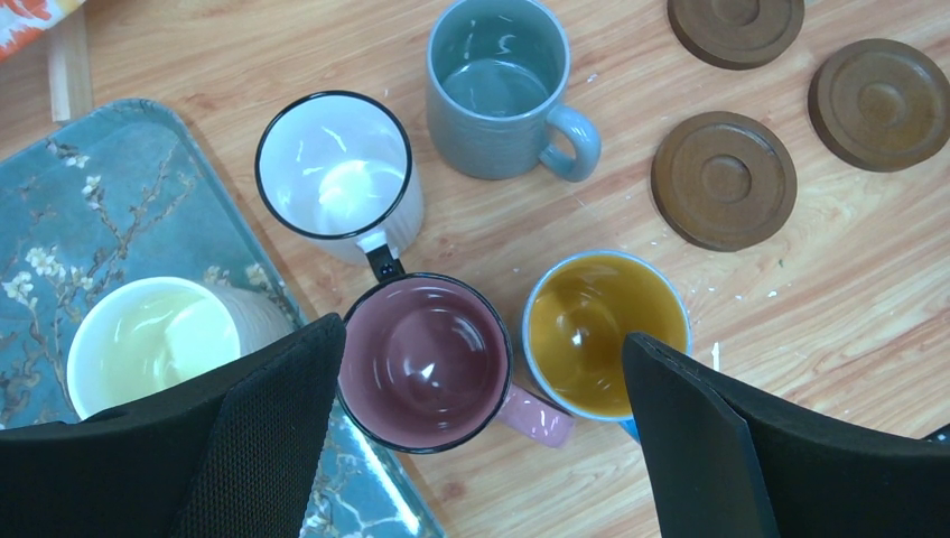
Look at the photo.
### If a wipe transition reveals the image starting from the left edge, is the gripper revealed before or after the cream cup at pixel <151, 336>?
After

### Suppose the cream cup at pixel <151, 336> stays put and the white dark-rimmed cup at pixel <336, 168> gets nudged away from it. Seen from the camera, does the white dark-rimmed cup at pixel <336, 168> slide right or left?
Right

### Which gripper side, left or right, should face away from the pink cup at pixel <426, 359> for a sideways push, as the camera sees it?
Right

